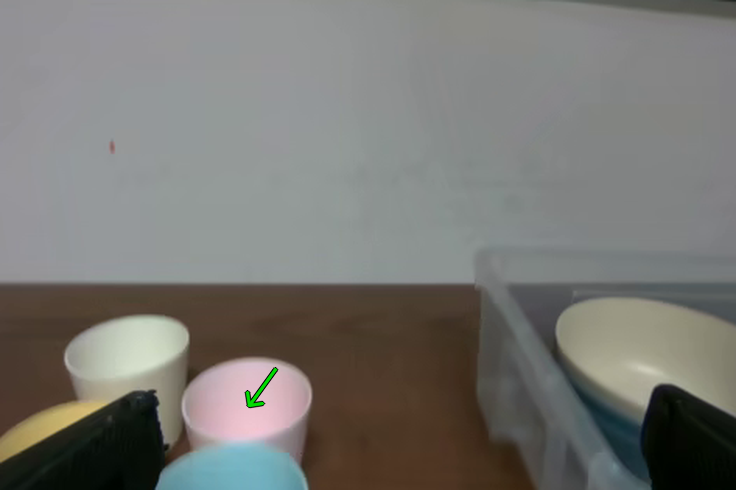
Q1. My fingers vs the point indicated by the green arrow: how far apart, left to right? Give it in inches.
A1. left 3.9 in

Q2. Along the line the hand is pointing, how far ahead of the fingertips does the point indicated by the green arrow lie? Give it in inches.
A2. ~7.5 in

